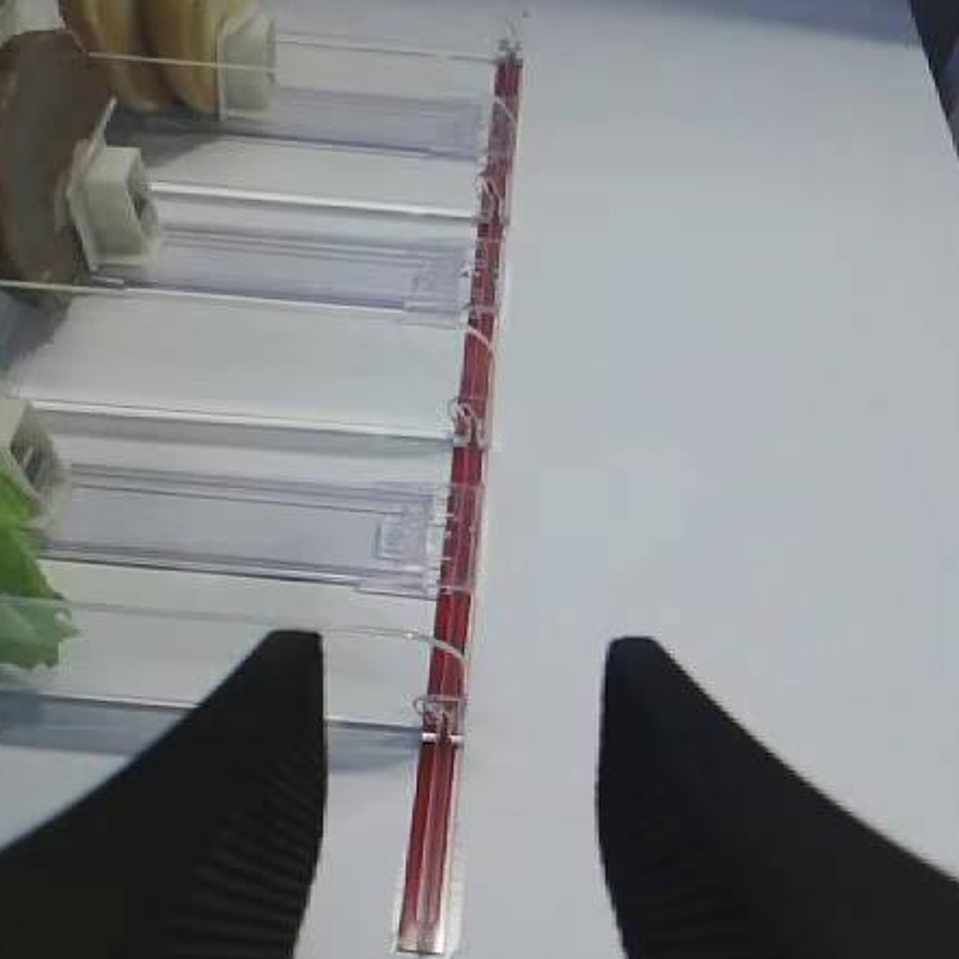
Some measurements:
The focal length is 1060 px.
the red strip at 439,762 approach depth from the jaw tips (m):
0.139
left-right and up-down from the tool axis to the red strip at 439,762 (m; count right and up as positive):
[-0.009, -0.115]
